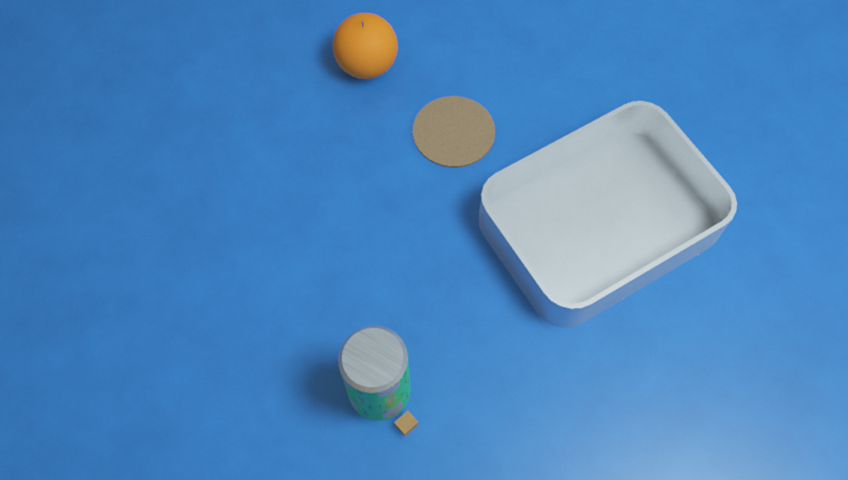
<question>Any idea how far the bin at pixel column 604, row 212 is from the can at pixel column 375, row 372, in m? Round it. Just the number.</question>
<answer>0.36</answer>
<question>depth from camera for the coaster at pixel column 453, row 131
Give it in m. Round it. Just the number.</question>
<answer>1.04</answer>
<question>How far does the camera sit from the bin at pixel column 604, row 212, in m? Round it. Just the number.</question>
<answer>0.99</answer>
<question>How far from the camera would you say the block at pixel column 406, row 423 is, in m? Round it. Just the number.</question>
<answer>0.88</answer>
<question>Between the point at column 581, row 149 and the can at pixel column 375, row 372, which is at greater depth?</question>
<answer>point at column 581, row 149</answer>
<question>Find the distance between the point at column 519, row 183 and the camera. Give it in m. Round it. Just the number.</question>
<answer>1.00</answer>
